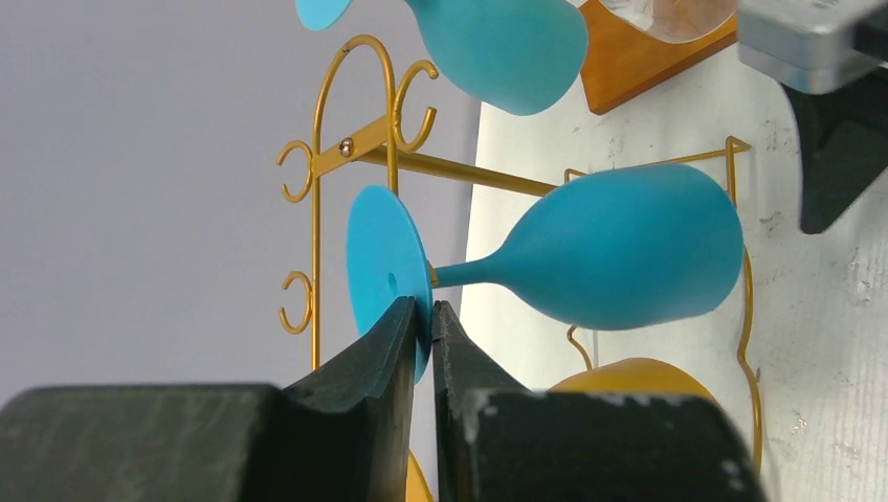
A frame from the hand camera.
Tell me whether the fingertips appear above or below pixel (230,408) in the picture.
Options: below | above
above
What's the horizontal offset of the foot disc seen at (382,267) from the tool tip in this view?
1.6 cm left
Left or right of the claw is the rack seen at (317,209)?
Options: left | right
left
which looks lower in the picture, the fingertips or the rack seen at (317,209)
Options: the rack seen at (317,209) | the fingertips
the fingertips
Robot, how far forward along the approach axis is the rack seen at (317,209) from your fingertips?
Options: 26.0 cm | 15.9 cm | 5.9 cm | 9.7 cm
9.7 cm
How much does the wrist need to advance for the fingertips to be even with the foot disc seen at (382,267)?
1.9 cm
